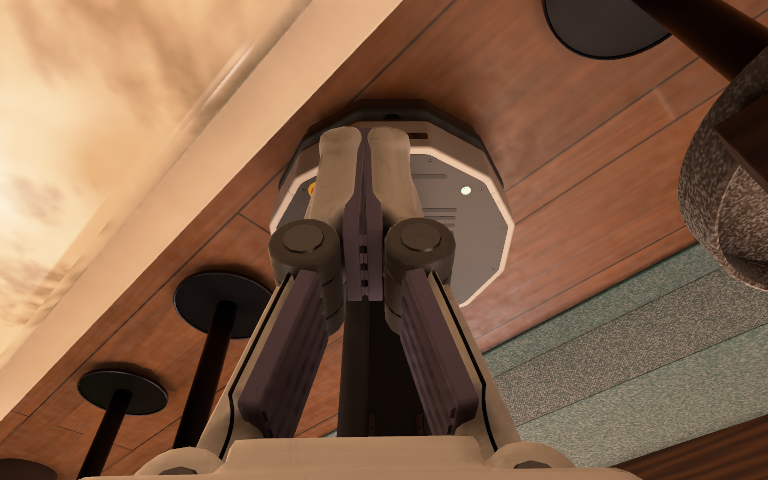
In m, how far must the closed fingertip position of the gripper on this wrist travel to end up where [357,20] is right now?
0.117

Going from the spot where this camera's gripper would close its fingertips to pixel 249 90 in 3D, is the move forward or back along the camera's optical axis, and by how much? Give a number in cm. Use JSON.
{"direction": "forward", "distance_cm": 10.4}

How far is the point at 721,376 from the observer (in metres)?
1.939

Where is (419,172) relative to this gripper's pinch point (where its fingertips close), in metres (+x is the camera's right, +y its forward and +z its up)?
(0.077, 0.856, 0.123)

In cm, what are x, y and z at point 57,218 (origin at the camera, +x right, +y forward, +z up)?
(-10.1, 15.1, 0.7)

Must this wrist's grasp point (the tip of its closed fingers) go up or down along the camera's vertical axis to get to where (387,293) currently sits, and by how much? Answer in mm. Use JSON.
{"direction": "down", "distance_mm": 26}

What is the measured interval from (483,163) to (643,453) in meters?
2.119

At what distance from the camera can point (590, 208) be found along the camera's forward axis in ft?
4.548

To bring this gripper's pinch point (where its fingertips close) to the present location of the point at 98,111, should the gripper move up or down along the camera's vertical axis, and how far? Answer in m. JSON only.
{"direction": "up", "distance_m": 0.020}

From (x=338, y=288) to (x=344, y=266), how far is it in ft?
0.052

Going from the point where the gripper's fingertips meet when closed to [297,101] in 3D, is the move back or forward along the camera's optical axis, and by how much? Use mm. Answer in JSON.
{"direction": "forward", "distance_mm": 108}

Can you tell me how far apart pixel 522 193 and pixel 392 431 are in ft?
2.497

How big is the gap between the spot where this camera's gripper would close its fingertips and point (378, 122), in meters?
0.918

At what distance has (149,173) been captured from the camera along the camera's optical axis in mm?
142

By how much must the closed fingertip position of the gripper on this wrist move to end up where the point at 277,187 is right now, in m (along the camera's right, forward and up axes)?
(-0.284, 1.191, 0.129)

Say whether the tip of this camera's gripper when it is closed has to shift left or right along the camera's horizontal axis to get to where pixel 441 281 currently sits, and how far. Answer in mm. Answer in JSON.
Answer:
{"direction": "right", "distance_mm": 17}

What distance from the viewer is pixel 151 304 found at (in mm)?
1651

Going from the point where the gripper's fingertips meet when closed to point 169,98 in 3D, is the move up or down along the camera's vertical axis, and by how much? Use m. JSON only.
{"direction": "up", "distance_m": 0.022}

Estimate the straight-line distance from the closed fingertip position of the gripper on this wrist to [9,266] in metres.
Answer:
0.126

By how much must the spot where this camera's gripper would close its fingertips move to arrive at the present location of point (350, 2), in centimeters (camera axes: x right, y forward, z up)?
(-0.9, 7.7, 8.9)
